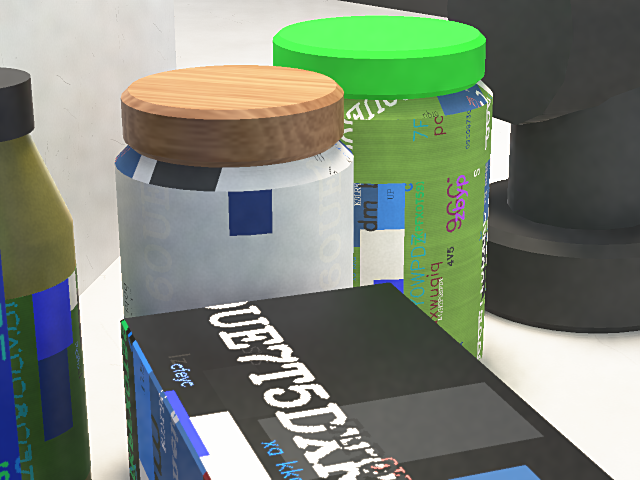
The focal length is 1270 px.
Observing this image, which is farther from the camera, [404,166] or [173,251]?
[404,166]

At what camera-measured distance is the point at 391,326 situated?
29.6 centimetres

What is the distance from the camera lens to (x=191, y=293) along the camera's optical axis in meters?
0.33

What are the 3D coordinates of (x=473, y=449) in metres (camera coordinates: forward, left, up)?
(0.240, -0.029, -0.039)

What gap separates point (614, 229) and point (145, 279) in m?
0.21

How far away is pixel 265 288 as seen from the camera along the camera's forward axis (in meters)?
0.33

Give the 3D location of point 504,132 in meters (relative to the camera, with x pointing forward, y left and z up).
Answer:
(0.757, -0.110, 0.064)

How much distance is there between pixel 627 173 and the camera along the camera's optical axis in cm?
47.4

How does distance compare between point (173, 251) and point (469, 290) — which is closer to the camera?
point (173, 251)

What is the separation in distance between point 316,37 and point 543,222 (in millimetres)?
132

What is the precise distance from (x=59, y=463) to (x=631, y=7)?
0.25 meters

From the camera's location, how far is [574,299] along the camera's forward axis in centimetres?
46.7

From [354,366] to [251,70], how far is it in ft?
0.40

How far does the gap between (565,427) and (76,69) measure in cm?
23.2

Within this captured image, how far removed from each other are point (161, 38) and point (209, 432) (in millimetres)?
378

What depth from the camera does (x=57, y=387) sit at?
32.7 cm

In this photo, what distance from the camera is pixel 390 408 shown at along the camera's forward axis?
10.08 inches

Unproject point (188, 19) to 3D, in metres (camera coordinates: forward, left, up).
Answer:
(1.146, 0.118, 0.198)

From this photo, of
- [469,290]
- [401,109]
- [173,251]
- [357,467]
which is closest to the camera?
[357,467]

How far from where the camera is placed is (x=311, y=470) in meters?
0.23

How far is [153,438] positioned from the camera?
0.28 m

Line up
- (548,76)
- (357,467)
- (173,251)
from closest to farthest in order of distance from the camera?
1. (357,467)
2. (173,251)
3. (548,76)
